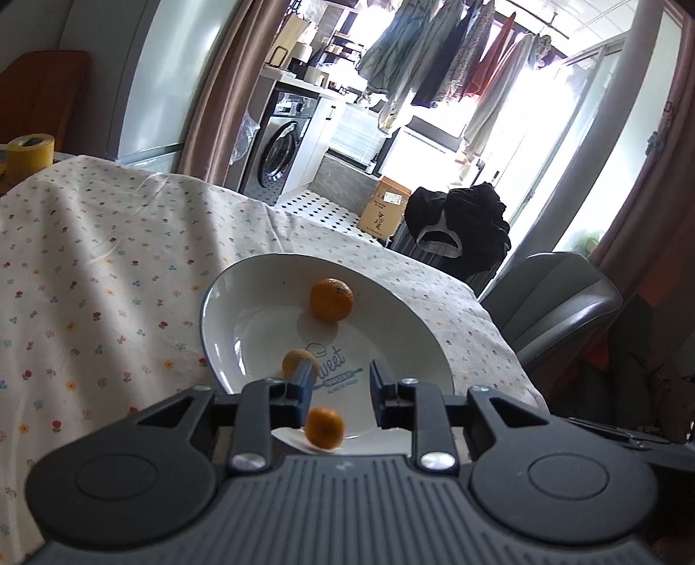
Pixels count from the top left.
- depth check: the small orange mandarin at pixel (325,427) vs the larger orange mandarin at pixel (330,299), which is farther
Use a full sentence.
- Given the small orange mandarin at pixel (325,427) and the larger orange mandarin at pixel (330,299), the farther one from the lens is the larger orange mandarin.
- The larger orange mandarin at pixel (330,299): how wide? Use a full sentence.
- The larger orange mandarin at pixel (330,299) is approximately 40 mm in width.
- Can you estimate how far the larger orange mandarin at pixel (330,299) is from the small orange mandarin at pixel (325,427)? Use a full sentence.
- The vector from the small orange mandarin at pixel (325,427) to the larger orange mandarin at pixel (330,299) has a length of 142 mm.
